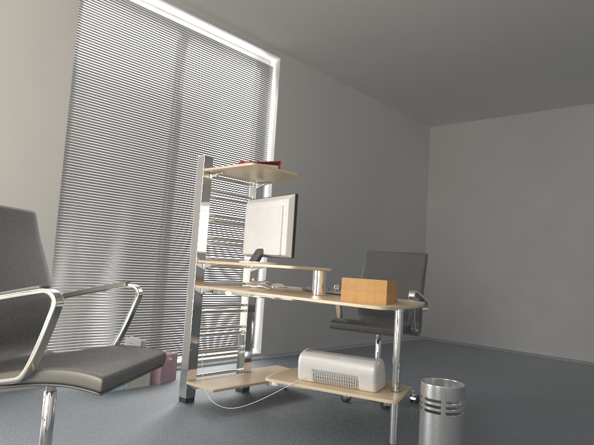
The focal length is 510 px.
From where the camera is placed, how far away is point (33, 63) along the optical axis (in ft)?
11.0

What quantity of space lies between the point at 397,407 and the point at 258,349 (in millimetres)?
2433

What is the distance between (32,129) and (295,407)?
247 centimetres

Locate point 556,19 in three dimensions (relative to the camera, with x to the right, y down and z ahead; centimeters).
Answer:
(209, -163, 414)

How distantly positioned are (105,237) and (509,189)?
4967 mm

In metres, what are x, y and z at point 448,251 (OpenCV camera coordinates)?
(2.06, 0.40, 7.00)

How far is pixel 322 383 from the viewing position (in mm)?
2692

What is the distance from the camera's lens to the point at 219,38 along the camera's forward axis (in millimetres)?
4697

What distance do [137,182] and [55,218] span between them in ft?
2.34

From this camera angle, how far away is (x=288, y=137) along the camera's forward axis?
5.16 meters

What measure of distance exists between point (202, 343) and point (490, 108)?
451 cm

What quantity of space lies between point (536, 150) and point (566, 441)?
4.30 m

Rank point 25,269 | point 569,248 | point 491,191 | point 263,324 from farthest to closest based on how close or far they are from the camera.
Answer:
1. point 491,191
2. point 569,248
3. point 263,324
4. point 25,269

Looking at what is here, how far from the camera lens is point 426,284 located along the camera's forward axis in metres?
7.17

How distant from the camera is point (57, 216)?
11.6ft

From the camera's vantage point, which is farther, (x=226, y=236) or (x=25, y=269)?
(x=226, y=236)

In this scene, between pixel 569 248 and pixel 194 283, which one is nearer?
pixel 194 283

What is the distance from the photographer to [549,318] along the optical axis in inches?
239

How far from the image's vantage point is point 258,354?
4821 mm

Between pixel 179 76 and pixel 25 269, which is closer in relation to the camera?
pixel 25 269

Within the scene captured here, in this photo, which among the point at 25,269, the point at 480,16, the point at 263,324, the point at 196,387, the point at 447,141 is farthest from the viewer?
the point at 447,141

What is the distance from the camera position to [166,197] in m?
4.18

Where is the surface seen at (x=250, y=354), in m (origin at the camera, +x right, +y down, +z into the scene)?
(-0.33, 0.92, 3.59)
